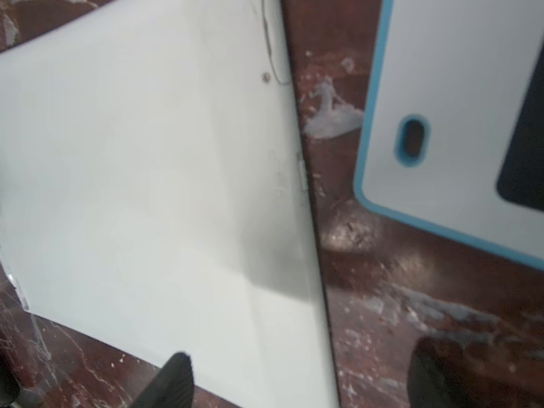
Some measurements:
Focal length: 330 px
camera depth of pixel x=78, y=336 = 24.0 centimeters
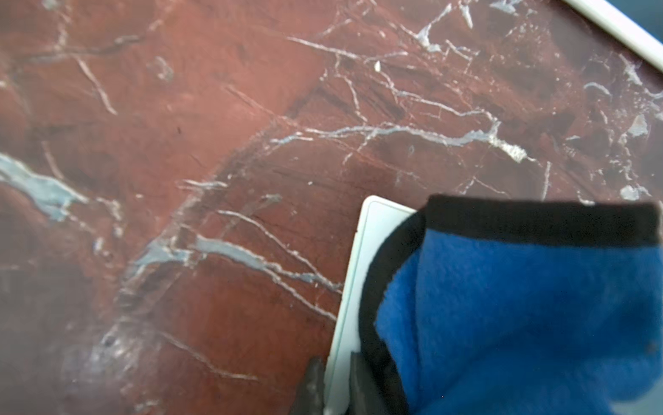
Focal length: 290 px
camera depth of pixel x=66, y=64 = 7.9 centimeters
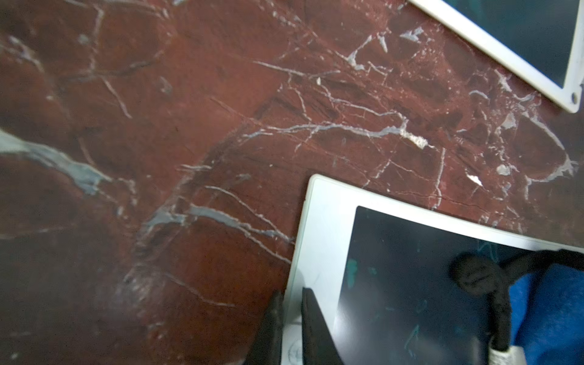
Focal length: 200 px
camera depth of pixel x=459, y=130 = 12.8 centimeters
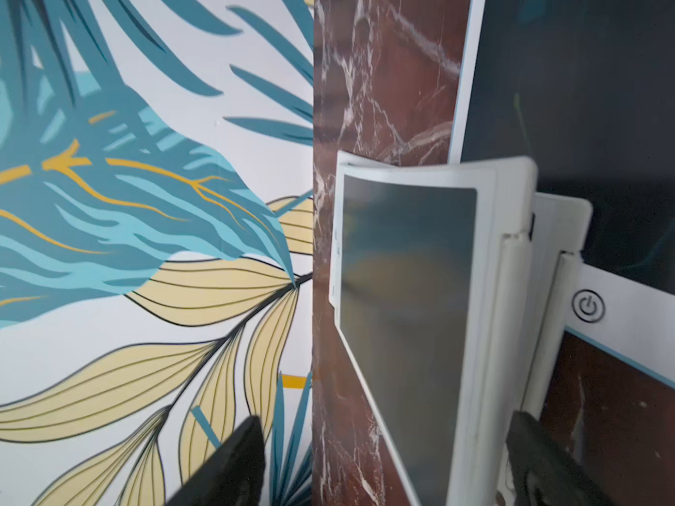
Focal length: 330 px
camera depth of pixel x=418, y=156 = 22.3 centimeters
